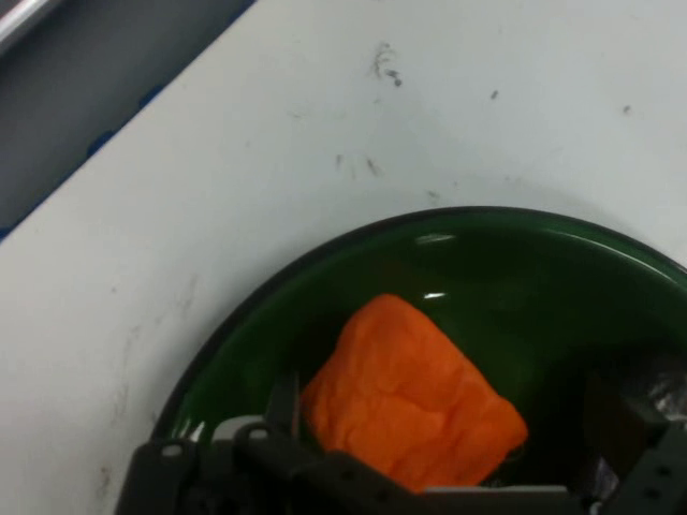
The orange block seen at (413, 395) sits 188 mm from the camera.
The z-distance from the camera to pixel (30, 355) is 229 mm.
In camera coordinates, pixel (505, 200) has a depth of 248 mm.
